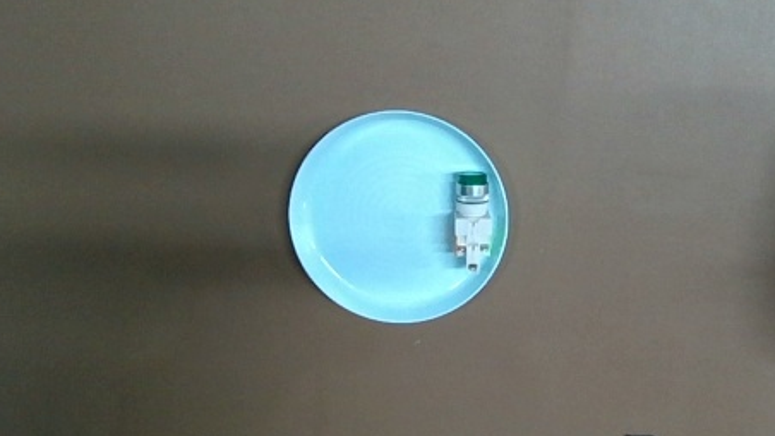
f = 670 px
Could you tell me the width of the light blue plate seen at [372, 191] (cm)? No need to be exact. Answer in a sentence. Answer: Edge to edge, the light blue plate seen at [372, 191] spans 19 centimeters.
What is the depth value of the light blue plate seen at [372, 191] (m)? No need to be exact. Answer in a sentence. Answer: The range from the camera to the light blue plate seen at [372, 191] is 0.57 meters.
